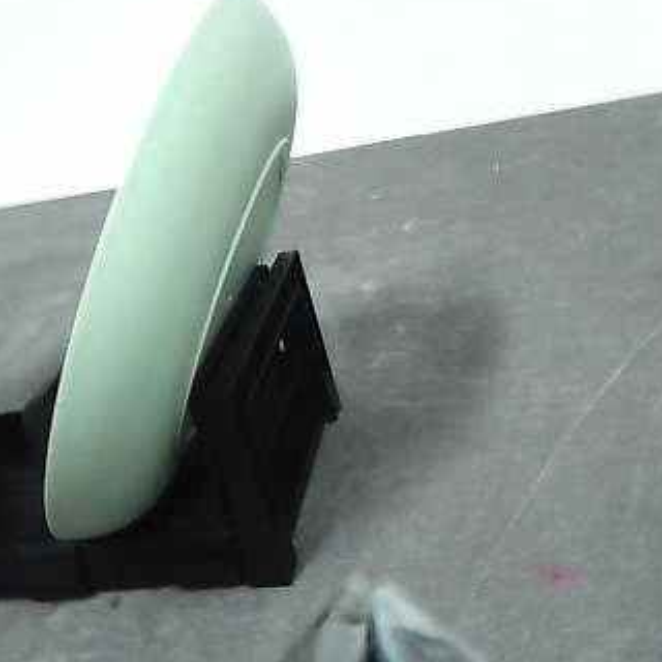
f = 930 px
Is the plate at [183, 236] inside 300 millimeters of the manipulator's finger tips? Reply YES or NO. YES
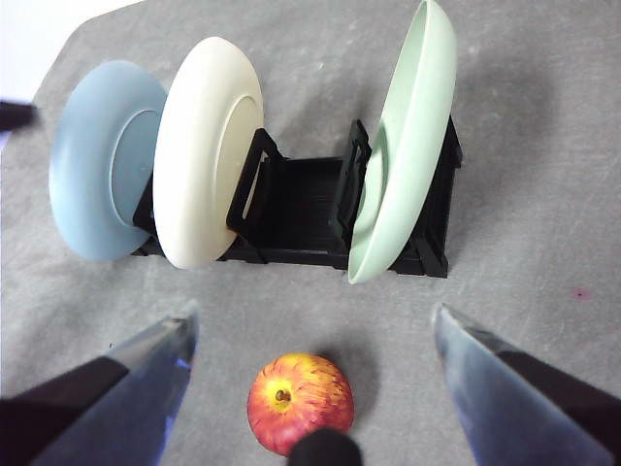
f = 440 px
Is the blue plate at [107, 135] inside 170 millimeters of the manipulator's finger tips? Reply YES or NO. NO
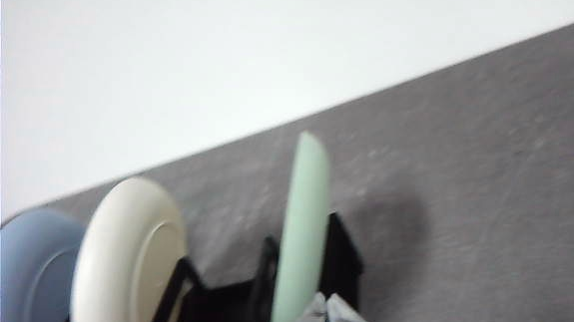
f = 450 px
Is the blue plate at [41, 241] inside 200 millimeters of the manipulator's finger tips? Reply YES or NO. NO
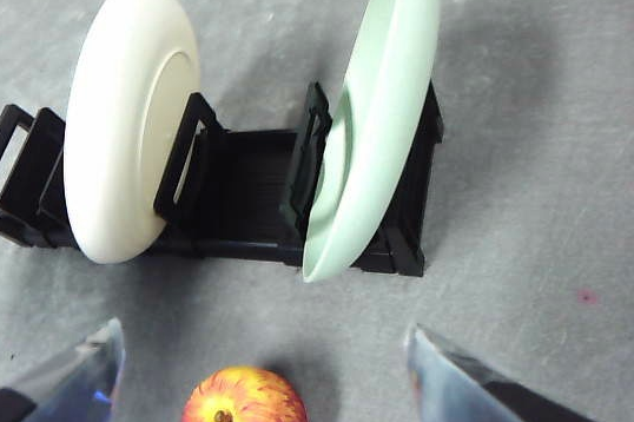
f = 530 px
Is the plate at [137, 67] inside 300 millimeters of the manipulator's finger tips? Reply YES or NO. YES
